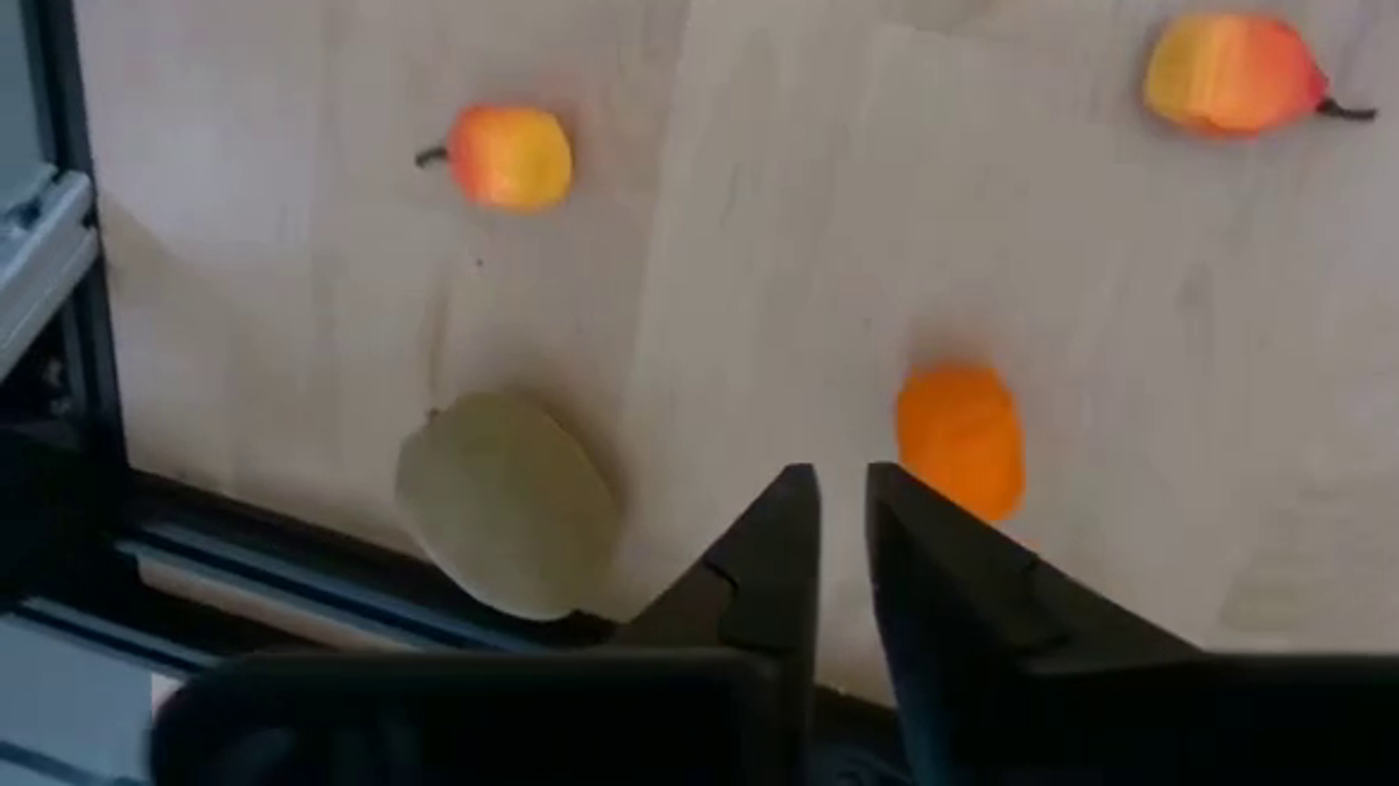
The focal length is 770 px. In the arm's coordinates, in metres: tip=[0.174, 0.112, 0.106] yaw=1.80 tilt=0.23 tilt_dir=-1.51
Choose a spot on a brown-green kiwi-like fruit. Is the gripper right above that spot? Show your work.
Brown-green kiwi-like fruit: pixel (504, 497)
Spot straight below the gripper: (890, 305)
Error right in the image ≈ -0.102 m
Error up in the image ≈ -0.052 m
Image right, in the arm's axes = (cos(yaw), sin(yaw)) = (cos(1.80), sin(1.80)) = (-0.227, 0.974)
Image up, in the arm's axes = (-sin(yaw), cos(yaw)) = (-0.974, -0.227)
Move = error right × image right + error up × image up = -0.102 × (-0.227, 0.974) + (-0.052) × (-0.974, -0.227) = (0.074, -0.088) m
Goal = tip + move = (0.174, 0.112) + (0.074, -0.088) = (0.248, 0.024) m
Length of the move = √(0.074² + (-0.088)²) = 0.115 m
Lined up (within 0.02 m)? 0.115 ≥ 0.02, so no
